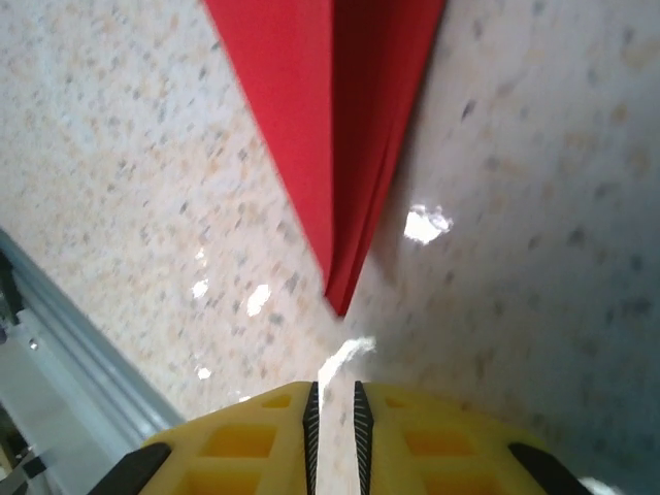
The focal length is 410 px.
1. Find the gripper displacement, left-right and up-down in the camera view, that aligns it with the red paper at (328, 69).
a) left 0.2 cm, up 7.0 cm
b) left 0.2 cm, down 7.0 cm
a
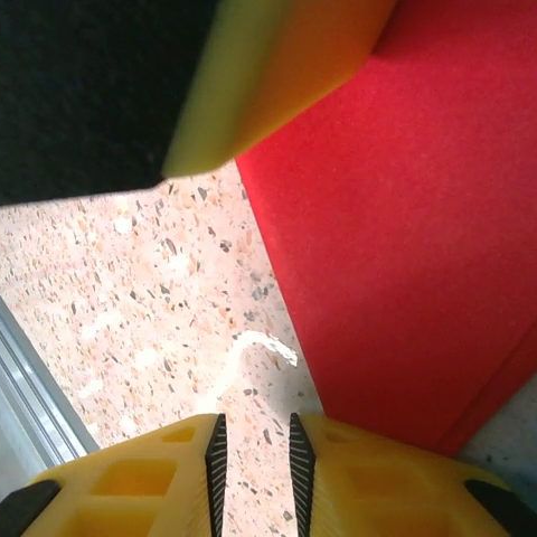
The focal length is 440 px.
2. Find the gripper displacement, left-right and up-down in the camera view, that aligns it with the red paper at (429, 204).
a) left 2.4 cm, up 5.4 cm
b) right 2.4 cm, up 5.4 cm
c) right 2.4 cm, down 5.4 cm
d) left 2.4 cm, down 5.4 cm
b
